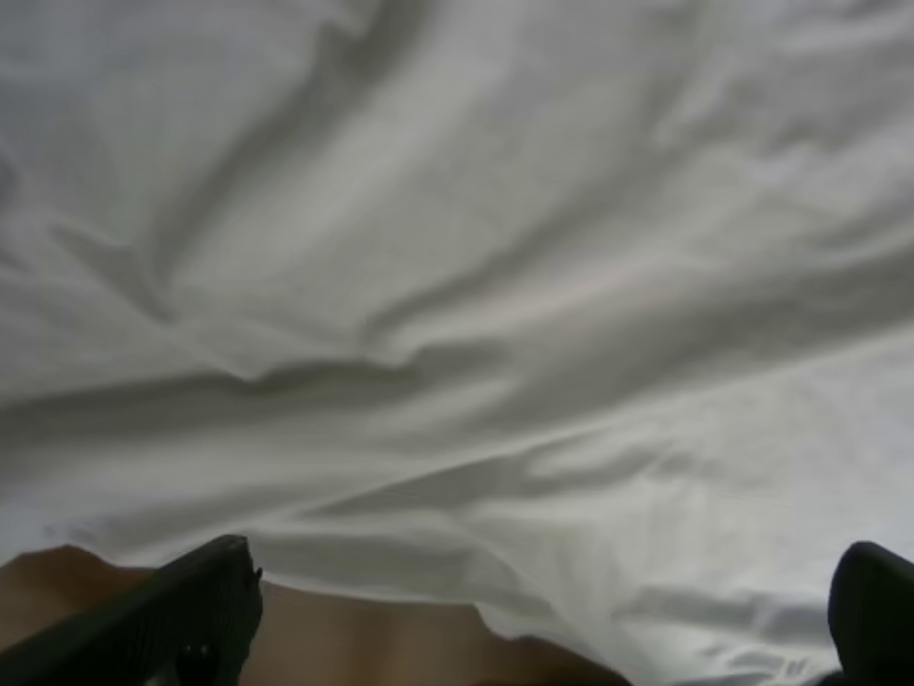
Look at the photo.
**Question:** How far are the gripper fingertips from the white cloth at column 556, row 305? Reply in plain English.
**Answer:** The fingertips are 13.8 cm from the white cloth.

